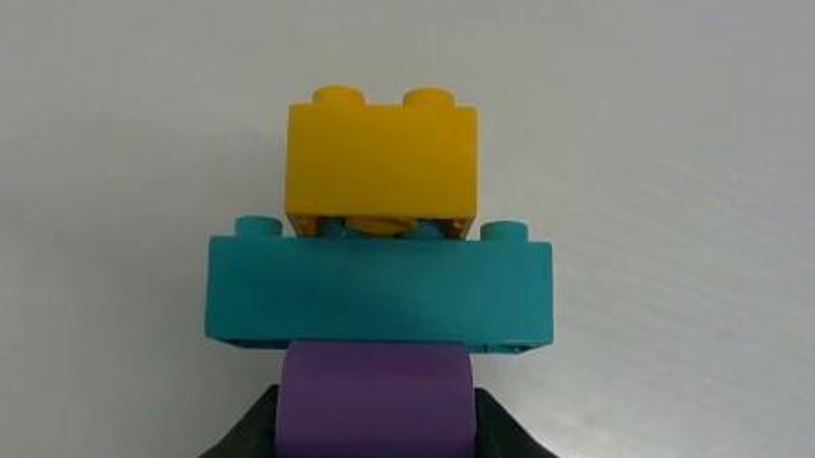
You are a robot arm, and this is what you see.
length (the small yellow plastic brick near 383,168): 3.2 centimeters
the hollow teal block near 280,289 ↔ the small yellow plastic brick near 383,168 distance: 3.0 centimeters
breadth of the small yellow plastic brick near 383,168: 2.2 centimeters
